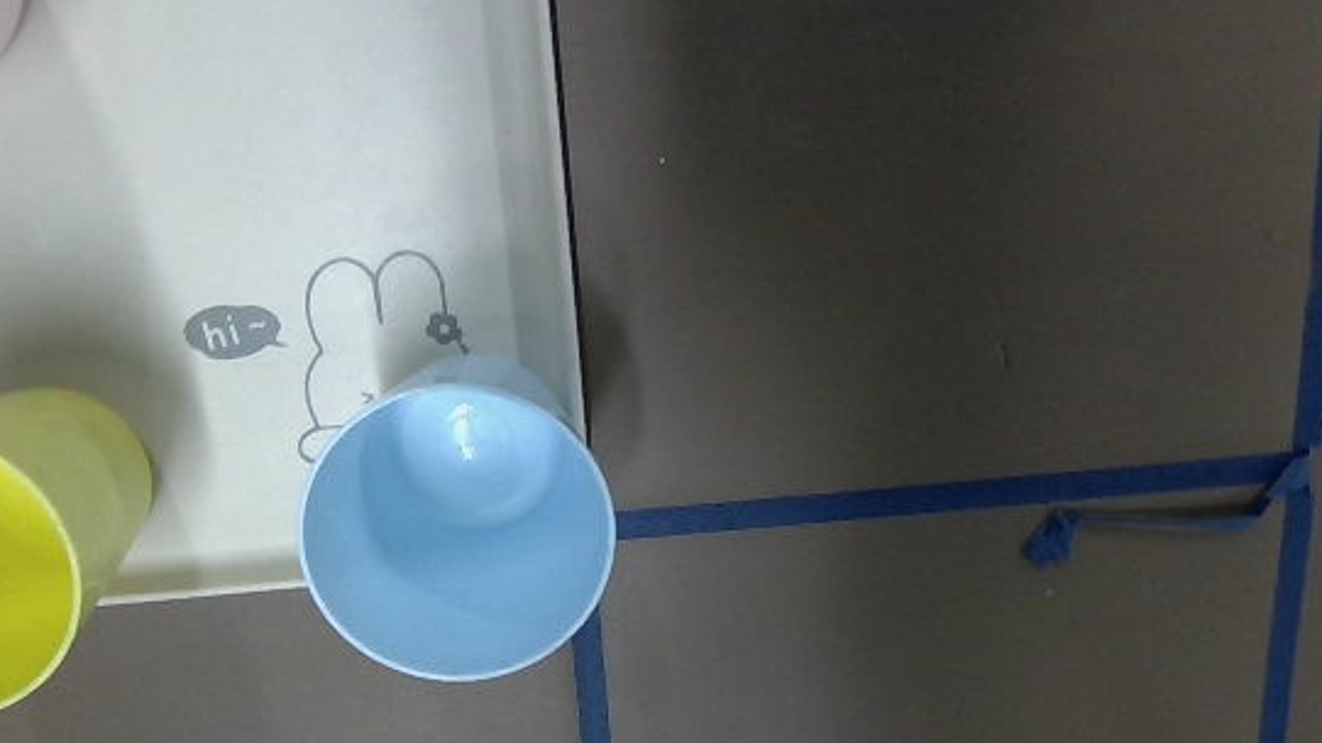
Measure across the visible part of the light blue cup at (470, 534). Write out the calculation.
Physical span ~ 7.5 cm
Edge pixels: (307, 494), (610, 570)
Span in pixels = sqrt((610 - 307)**2 + (570 - 494)**2) = 312 px
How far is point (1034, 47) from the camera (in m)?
0.32
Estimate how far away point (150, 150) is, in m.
0.32
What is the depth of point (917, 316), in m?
0.34
